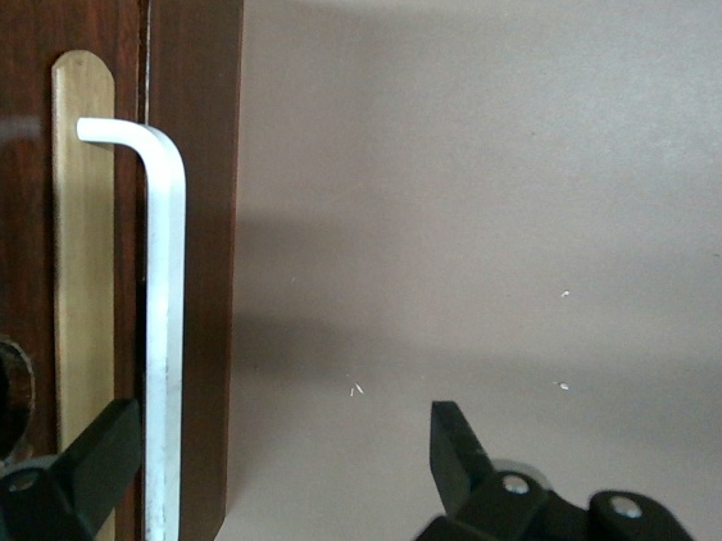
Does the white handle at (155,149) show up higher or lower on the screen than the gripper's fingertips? higher
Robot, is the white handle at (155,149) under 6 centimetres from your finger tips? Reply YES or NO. NO
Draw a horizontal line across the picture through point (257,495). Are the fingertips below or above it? above
